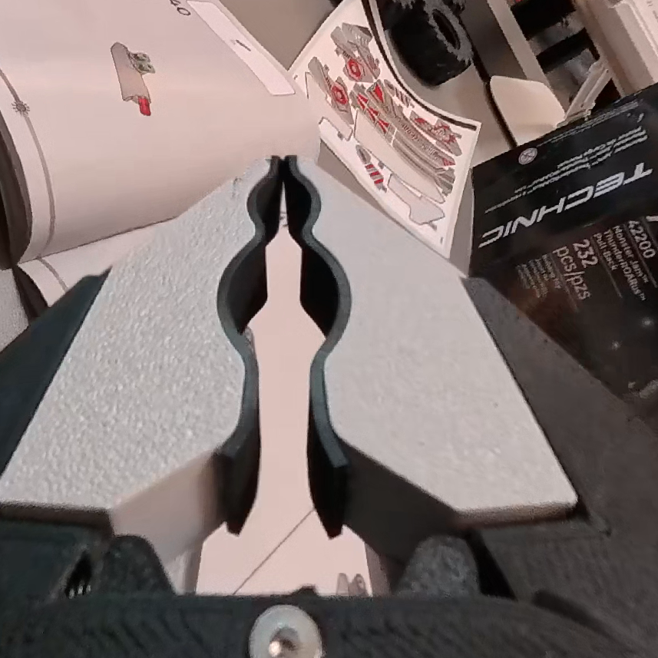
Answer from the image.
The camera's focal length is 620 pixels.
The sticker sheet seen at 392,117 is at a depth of 326 mm.
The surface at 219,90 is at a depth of 192 mm.
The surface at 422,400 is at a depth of 79 mm.
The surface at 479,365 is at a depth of 83 mm.
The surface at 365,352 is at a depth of 84 mm.
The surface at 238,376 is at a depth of 80 mm.
